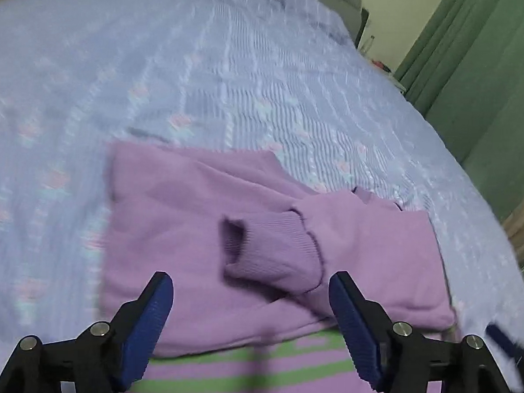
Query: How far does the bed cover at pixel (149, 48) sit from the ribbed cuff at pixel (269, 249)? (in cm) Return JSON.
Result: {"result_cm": 35.8}
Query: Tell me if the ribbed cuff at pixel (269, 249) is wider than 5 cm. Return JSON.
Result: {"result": true}
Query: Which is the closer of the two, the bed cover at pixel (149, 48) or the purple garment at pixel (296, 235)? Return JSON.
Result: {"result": "purple garment"}
